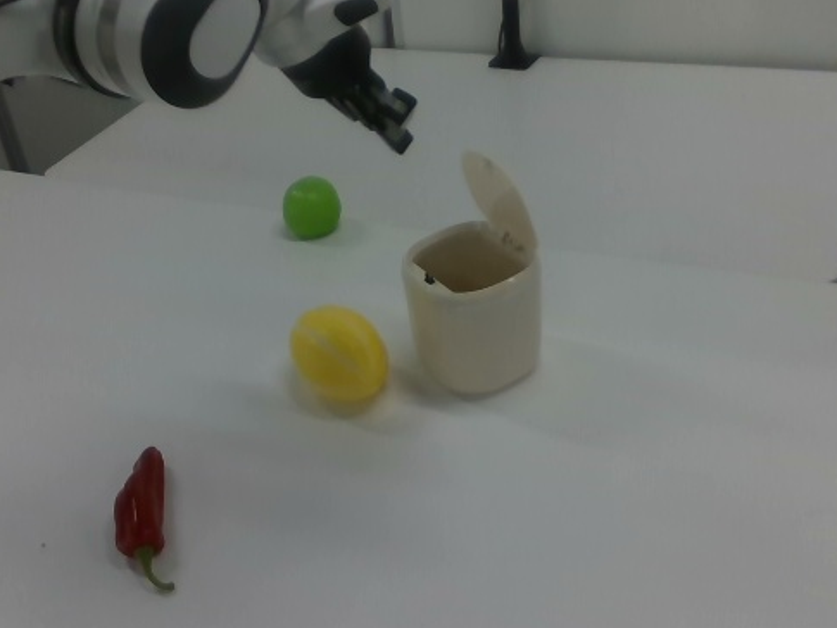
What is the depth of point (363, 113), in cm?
90.2
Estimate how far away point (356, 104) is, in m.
0.89
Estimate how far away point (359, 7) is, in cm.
78.6
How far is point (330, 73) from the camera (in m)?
0.84
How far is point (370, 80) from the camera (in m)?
0.86
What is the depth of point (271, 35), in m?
0.79
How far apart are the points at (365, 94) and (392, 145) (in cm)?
10.2
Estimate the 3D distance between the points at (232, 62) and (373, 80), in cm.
17.7
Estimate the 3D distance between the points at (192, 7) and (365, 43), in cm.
19.8
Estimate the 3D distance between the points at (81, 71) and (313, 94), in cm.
19.4
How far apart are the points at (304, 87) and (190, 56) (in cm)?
17.0
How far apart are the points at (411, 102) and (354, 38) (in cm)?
7.4
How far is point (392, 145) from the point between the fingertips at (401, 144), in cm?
1.9
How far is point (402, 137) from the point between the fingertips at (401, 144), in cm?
2.3
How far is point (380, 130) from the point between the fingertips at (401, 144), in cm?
5.2
